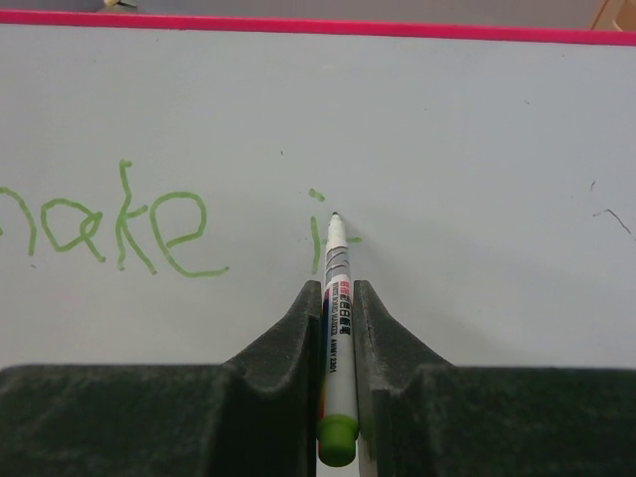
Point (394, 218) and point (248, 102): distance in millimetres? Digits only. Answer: 90
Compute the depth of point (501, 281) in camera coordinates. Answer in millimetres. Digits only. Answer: 224
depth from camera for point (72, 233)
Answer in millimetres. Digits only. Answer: 235
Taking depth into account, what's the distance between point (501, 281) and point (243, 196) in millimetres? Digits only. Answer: 142
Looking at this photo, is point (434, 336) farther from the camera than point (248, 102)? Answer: yes
